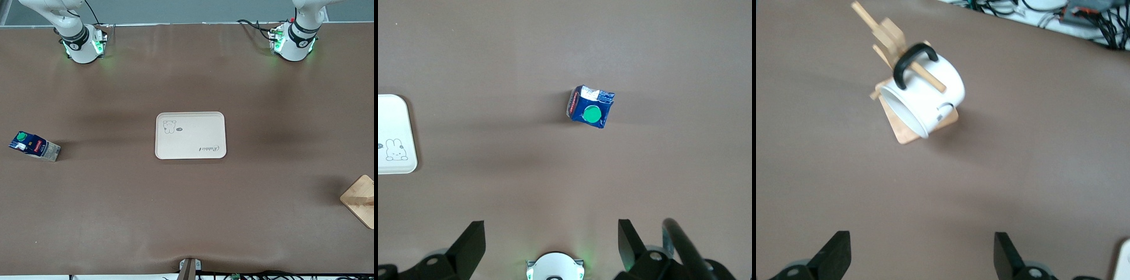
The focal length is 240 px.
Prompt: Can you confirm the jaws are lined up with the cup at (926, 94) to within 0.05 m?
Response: no

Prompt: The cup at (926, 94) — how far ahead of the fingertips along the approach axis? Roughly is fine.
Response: 0.16 m.

